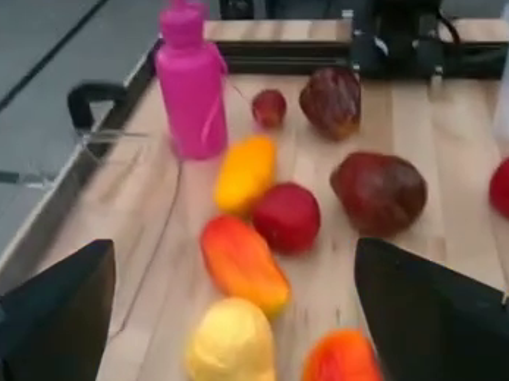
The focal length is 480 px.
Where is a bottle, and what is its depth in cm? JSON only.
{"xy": [189, 63], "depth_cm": 50.9}
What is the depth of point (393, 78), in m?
0.669
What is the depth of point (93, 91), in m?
0.686
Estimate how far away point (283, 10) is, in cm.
235.5
